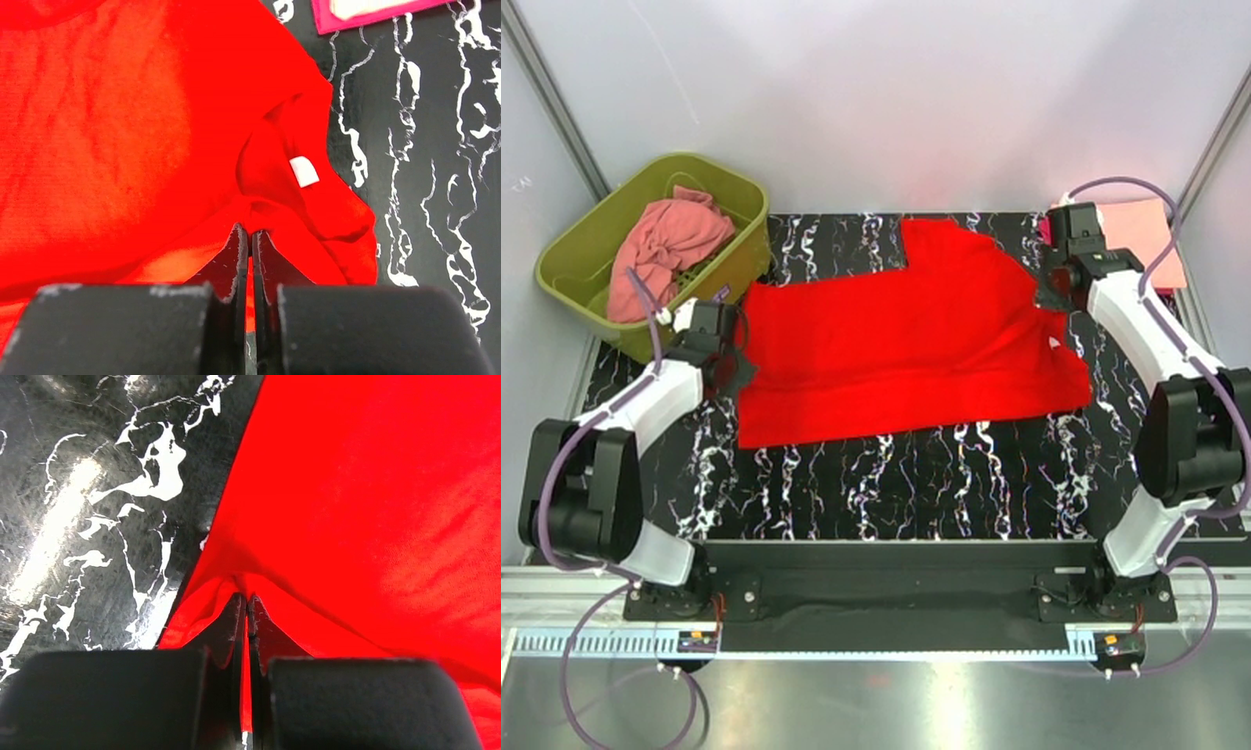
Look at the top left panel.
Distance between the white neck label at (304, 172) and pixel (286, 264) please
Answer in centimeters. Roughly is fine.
Somewhere around 18 cm.
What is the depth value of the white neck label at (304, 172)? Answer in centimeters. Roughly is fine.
It's 26 cm away.
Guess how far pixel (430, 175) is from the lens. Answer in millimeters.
Maybe 274 mm.
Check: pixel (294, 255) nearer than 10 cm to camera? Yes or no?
No
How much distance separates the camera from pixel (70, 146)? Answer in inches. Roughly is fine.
Its depth is about 11 in.
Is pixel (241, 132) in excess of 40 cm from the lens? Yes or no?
No
